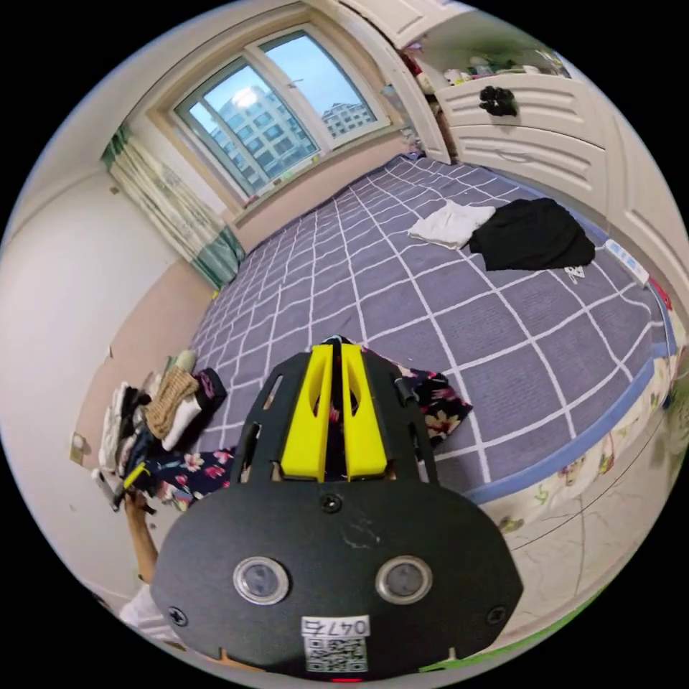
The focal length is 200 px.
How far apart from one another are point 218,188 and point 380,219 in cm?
173.7

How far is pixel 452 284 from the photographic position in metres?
0.55

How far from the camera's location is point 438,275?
1.943ft

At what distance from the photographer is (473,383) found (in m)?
0.39

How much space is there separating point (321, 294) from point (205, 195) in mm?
1915

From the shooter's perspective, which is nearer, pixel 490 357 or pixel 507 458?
pixel 507 458

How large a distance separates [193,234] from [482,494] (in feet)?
8.23

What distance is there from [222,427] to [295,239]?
1.48 metres

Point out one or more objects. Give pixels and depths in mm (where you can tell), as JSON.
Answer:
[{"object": "white garment", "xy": [451, 223], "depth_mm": 657}, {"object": "floral dress", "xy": [439, 405]}, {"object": "black garment", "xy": [534, 232]}]

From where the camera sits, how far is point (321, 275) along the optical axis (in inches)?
37.79

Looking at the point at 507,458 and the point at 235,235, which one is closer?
the point at 507,458

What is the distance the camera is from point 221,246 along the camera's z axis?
66.89 inches

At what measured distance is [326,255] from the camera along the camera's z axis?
1.06m

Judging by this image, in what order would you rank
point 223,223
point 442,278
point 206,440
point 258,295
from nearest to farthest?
point 442,278 < point 206,440 < point 258,295 < point 223,223

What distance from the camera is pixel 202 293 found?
1834 mm

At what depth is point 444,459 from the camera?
1.126 feet

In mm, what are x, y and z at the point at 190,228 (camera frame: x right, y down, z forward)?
(-1515, -1168, 1396)

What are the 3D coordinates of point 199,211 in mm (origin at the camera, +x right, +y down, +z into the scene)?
(-1482, -1390, 1427)
